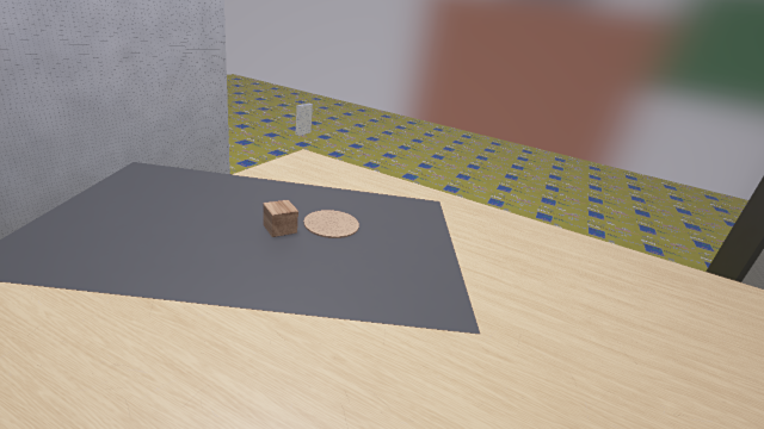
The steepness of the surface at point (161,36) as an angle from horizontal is 90 deg.
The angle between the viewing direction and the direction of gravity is 64 deg.
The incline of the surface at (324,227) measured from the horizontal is 0 deg.
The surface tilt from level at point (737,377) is 0 deg.
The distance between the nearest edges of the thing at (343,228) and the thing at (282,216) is 21 mm.
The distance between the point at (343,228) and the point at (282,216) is 115 mm.
